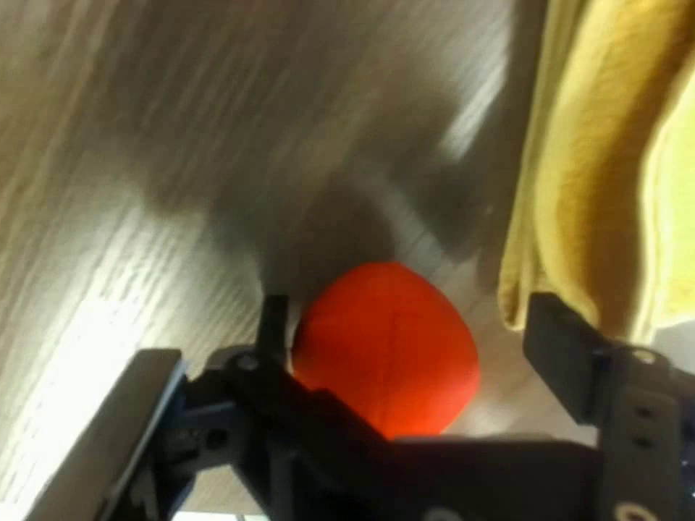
Question: Pick the farther one: pixel <611, 181> or the red plushie at <390, 348>. Answer in JSON.
Answer: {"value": "pixel <611, 181>"}

Question: is pixel <77, 98> behind pixel <50, 257> depth-wise
Answer in JSON.
Answer: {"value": false}

Question: Estimate depth: pixel <541, 40>. Use mm. Answer in JSON.
Answer: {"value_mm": 130}

Question: The red plushie at <390, 348> is how far from pixel <144, 380>? Use mm. Answer in JSON.
Answer: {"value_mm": 61}

Question: Tell me how far into the scene pixel <276, 112> sits, measured from the camera. Use mm. Answer in JSON.
Answer: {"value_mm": 122}

Question: Tell me how far it is between pixel <77, 98> and pixel <541, 40>. Use mm. Answer in JSON.
Answer: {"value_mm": 107}

Question: Need depth of pixel <124, 120> from the camera. Use mm. Answer in JSON.
Answer: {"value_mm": 114}

